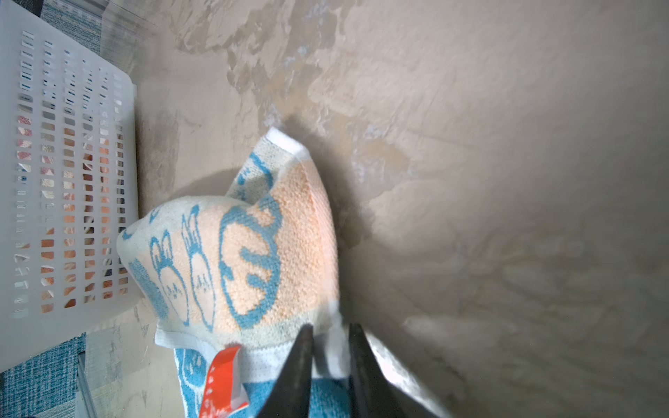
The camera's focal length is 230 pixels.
If you measured from the camera, would the white basket at pixel column 65, row 181 or the red tag at pixel column 220, row 380 be closer?
Answer:
the red tag
What distance separates the spot at pixel column 317, row 187 from the camera (centimeters)?
Answer:
10.5 cm
Range to the peach underside at pixel column 253, row 246 (centimeters)?
Answer:
11.8 cm
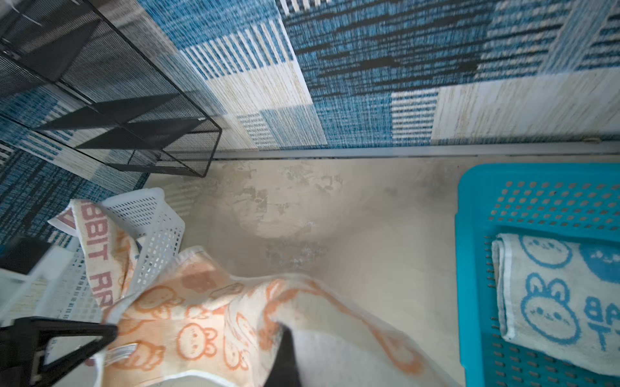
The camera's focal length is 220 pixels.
If you measured from the camera, would the spot at pixel column 386, row 209 or the folded blue-rabbit towel at pixel column 552, row 301 be closer?
Answer:
the folded blue-rabbit towel at pixel column 552, row 301
What distance separates the spot at pixel column 104, row 153 from the camera (centimeters)?
Answer:
66.0 cm
Range to the spot at pixel column 66, row 216 (centimeters)?
Answer:
50.4 cm
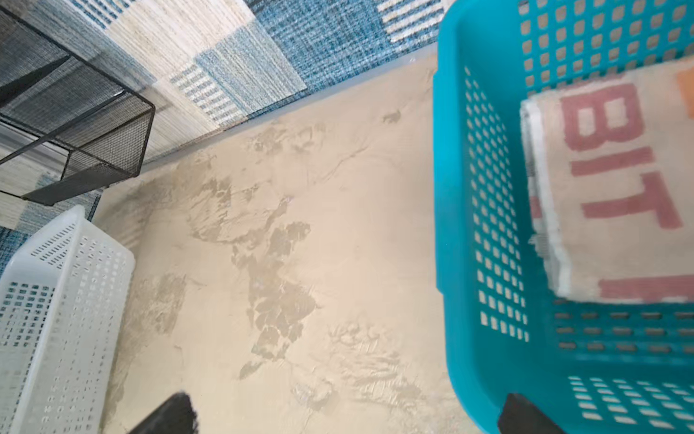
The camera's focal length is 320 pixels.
If you measured from the camera, would the spot at pixel column 30, row 224 or the teal plastic basket at pixel column 452, row 201 be closer?
Answer:
the teal plastic basket at pixel column 452, row 201
What distance separates the spot at pixel column 492, row 323 from the camera (centimeters)?
Answer:
16.9 cm
Range to the lettered towel at pixel column 664, row 185 (centimeters)?
Answer:
17.8 cm
